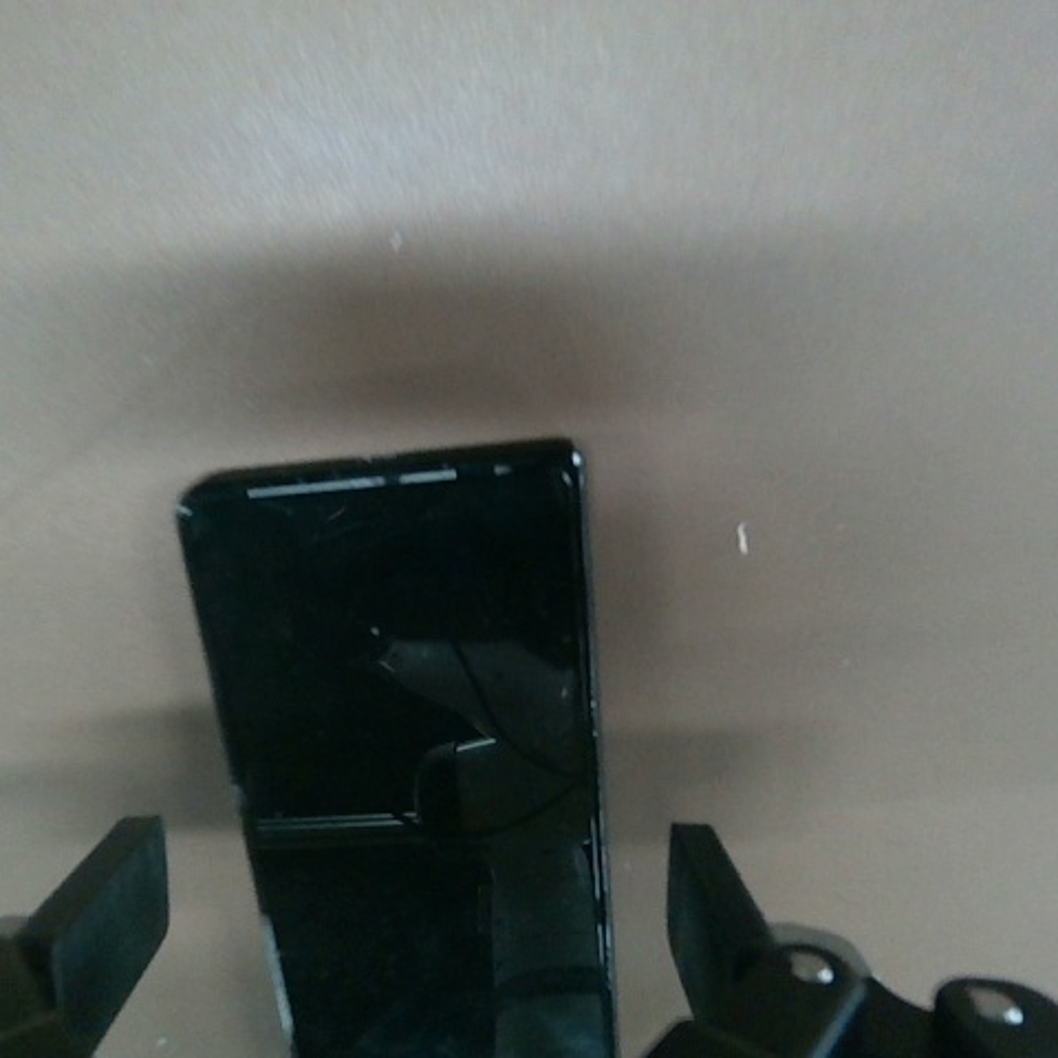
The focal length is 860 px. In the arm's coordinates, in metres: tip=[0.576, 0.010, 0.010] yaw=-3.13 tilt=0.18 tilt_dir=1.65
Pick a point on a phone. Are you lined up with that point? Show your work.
Phone: at (400, 750)
Going straight down, the gripper lands at: (426, 834)
Gap right in the picture ≈ -0.004 m
Gap up in the picture ≈ 0.019 m
Picture right, in the arm's axes = (cos(yaw), sin(yaw)) = (cos(-3.13), sin(-3.13)) = (-1.000, -0.012)
Picture up, in the arm's axes = (-sin(yaw), cos(yaw)) = (0.012, -1.000)
Move = gap right × picture right + gap up × picture up = -0.004 × (-1.000, -0.012) + 0.019 × (0.012, -1.000) = (0.004, -0.019) m
Goal = tip + move = (0.576, 0.010) + (0.004, -0.019) = (0.580, -0.009) m
Length of the move = √(0.004² + (-0.019)²) = 0.019 m
Lined up (within 0.02 m)? 0.019 < 0.02, so yes
